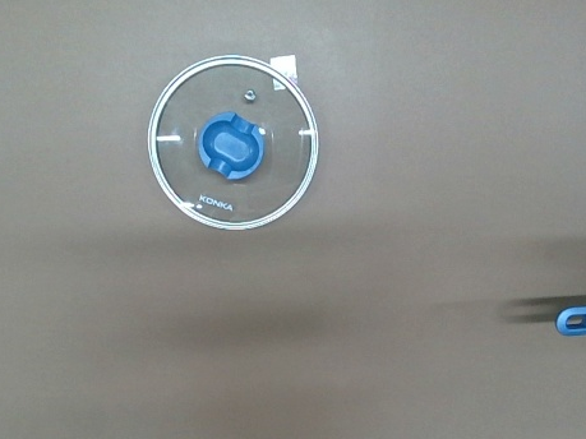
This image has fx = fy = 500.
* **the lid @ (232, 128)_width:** 16.9 centimeters
